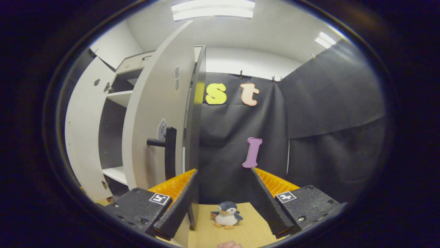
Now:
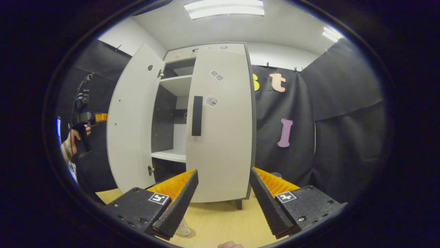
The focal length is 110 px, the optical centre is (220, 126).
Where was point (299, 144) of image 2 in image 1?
[269, 164]
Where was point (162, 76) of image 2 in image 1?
[110, 90]
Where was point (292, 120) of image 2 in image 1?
[261, 138]
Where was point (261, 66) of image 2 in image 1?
[233, 75]
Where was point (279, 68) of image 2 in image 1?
[254, 77]
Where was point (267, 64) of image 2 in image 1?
[240, 72]
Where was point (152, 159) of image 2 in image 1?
[104, 175]
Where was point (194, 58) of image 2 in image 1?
[141, 67]
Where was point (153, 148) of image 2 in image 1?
[103, 165]
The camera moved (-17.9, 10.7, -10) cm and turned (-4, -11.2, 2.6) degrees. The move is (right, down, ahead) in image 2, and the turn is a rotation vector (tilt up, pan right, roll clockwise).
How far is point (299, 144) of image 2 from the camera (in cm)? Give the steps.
Same point in image 1: (269, 164)
Lens distortion: too large to triangulate
Estimated depth ≈ 87.5 cm
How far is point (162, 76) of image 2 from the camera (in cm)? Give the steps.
Same point in image 1: (110, 90)
Lens distortion: too large to triangulate
Estimated depth ≈ 51.4 cm
